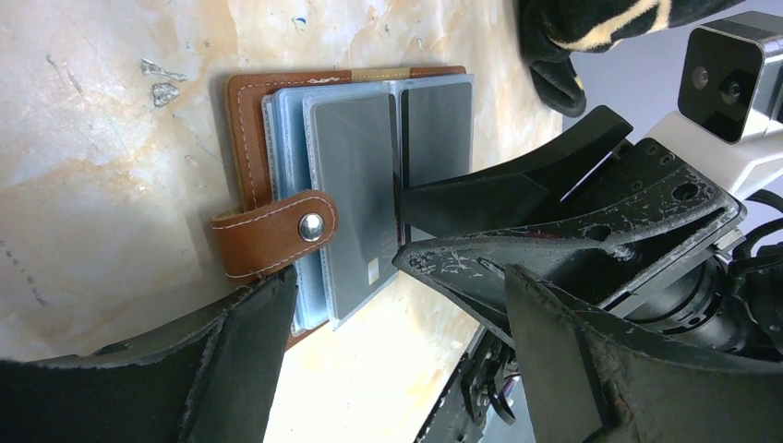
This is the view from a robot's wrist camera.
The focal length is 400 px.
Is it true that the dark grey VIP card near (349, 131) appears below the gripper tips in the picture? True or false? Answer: false
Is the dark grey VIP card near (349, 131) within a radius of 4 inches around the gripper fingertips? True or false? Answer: true
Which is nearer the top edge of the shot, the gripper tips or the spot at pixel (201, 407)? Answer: the gripper tips
